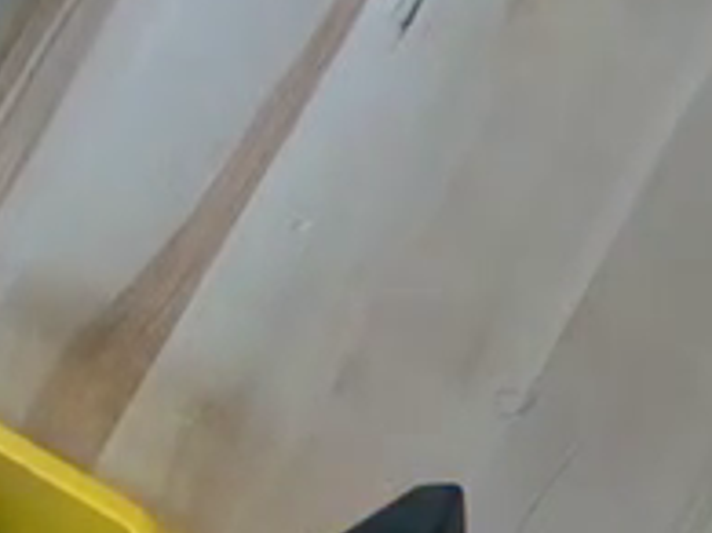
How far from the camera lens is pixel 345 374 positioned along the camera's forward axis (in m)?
0.307

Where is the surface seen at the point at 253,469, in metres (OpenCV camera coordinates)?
(-0.024, 0.051, 0.309)

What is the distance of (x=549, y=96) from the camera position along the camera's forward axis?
0.306m

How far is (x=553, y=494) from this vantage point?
0.287 metres

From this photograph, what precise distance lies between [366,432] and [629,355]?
0.069 m

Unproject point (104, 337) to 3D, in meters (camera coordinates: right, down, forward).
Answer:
(-0.062, 0.019, 0.326)

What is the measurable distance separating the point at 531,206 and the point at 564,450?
2.48 inches

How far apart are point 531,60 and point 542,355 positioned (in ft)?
0.255

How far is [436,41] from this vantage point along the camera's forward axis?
0.318m

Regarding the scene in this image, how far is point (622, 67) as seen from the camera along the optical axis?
30.3 centimetres

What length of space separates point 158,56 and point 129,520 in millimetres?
136

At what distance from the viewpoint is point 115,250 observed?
330 mm

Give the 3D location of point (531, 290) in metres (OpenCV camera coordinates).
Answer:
(0.045, 0.006, 0.298)

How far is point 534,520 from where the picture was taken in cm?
28.7

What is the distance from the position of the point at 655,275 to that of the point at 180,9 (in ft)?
0.481

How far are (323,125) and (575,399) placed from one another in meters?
0.098

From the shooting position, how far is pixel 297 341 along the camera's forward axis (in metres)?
0.312

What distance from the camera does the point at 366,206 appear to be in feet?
1.030
